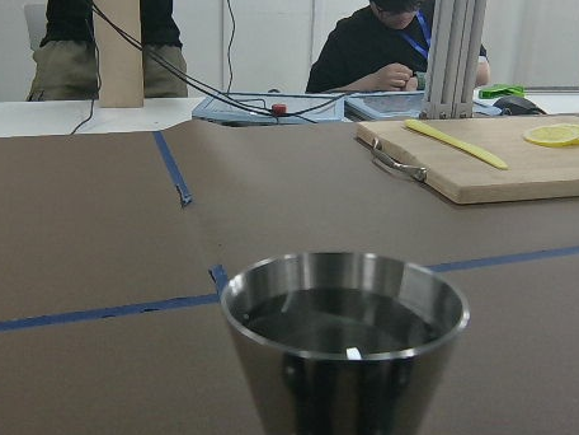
Question: The point at (447, 299) — depth? I need it in cm.
Answer: 20.6 centimeters

Question: The point at (34, 104) — depth? I need it in cm.
Answer: 126.1 centimeters

Question: The point at (64, 410) — depth? I need it in cm.
Answer: 27.2 centimeters

Question: The point at (232, 107) — depth? I need it in cm.
Answer: 119.9 centimeters

Question: The point at (272, 396) — depth? I need it in cm.
Answer: 18.6 centimeters

Question: The point at (45, 263) — depth? I need it in cm.
Answer: 39.8 centimeters

Question: How far into the scene is the point at (118, 15), counting from the camera? I need it in cm.
Answer: 120.4 centimeters

